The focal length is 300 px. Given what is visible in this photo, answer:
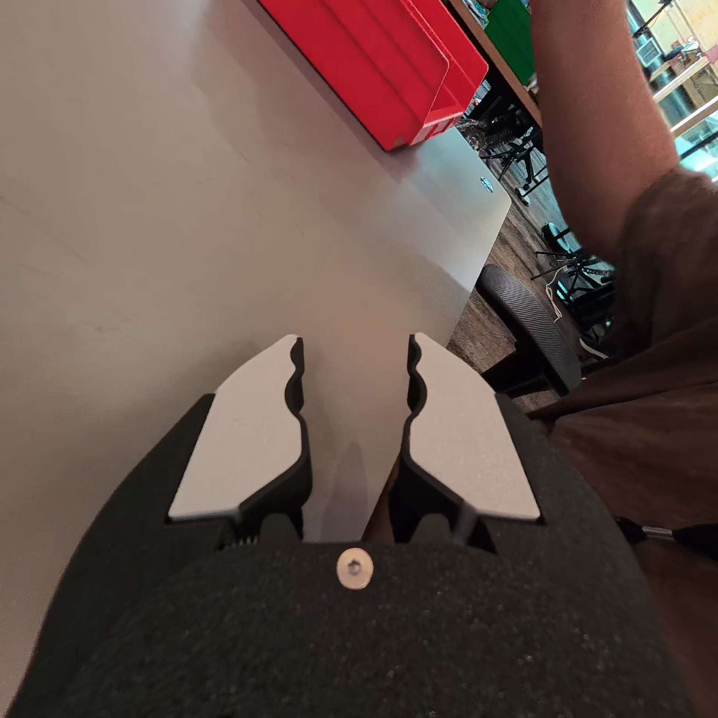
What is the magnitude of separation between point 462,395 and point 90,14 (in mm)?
342

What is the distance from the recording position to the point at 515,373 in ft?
1.55

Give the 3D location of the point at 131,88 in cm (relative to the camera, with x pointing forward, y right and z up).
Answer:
(19.9, -15.0, 17.9)

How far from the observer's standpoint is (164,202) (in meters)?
0.18

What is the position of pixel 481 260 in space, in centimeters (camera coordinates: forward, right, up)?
(41.1, 16.7, 13.4)

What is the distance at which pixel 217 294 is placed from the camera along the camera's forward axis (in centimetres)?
17.7

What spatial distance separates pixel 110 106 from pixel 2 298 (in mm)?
145

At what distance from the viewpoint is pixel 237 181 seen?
0.721ft

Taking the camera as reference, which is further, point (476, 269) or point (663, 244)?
point (476, 269)

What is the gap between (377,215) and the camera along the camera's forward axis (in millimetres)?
308

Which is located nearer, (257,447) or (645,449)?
(257,447)

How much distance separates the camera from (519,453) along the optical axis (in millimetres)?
73

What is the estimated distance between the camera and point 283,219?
23.0cm

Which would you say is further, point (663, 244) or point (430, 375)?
point (663, 244)

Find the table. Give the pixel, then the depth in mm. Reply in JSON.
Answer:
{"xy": [156, 193], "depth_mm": 180}

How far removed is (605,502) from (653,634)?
0.812ft

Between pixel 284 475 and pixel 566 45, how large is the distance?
1.282 ft

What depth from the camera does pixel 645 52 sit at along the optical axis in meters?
3.94
